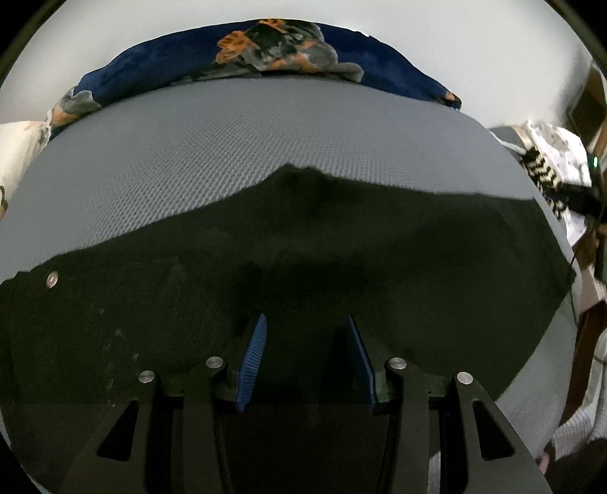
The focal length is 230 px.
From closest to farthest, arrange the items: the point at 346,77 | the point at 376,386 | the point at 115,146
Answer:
1. the point at 376,386
2. the point at 115,146
3. the point at 346,77

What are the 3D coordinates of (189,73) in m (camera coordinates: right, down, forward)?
(-0.189, -0.306, 0.271)

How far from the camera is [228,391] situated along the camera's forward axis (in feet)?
0.216

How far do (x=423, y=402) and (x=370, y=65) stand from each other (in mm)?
508

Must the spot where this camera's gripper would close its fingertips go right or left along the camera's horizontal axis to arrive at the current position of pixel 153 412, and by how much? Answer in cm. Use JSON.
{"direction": "left", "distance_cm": 4.6}

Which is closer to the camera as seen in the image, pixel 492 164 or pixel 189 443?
pixel 189 443

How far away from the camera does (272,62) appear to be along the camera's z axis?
11.87 inches

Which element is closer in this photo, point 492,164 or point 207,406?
point 207,406

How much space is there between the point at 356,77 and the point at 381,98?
0.208 feet

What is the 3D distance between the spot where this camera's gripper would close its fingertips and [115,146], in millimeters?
312

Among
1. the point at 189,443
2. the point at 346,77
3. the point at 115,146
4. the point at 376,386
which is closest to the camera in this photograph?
the point at 189,443

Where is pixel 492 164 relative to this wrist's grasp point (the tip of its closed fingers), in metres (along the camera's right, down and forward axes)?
(0.430, -0.243, 0.239)

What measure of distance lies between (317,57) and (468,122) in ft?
1.573

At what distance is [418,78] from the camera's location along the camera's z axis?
37.7 cm

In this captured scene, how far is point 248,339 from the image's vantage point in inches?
3.72

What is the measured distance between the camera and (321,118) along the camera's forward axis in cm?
28.2

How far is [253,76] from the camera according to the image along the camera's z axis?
32.5 centimetres

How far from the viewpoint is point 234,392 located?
0.214 feet

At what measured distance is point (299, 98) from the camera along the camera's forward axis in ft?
1.002

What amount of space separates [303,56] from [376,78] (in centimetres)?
15.6

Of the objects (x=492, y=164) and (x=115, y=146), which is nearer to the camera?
(x=115, y=146)

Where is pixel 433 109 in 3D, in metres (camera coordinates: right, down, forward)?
(0.319, -0.357, 0.425)

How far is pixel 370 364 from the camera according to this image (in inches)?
3.07

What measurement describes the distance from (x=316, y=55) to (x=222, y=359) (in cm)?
45.7

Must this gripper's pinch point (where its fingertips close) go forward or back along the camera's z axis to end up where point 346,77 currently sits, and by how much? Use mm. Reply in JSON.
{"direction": "forward", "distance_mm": 226}

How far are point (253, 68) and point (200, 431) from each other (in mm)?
455

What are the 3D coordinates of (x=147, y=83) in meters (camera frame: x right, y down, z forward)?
(-0.259, -0.289, 0.246)
